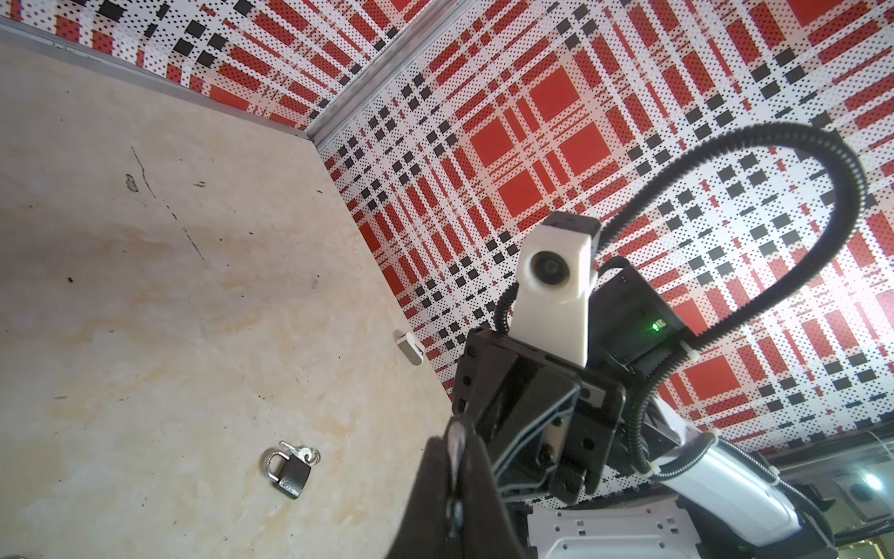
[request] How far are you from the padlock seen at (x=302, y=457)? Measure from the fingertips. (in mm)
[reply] 353 millimeters from the fingertips.
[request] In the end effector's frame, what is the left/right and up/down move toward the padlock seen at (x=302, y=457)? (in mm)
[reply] Move the gripper 172 millimeters to the left and 251 millimeters down.
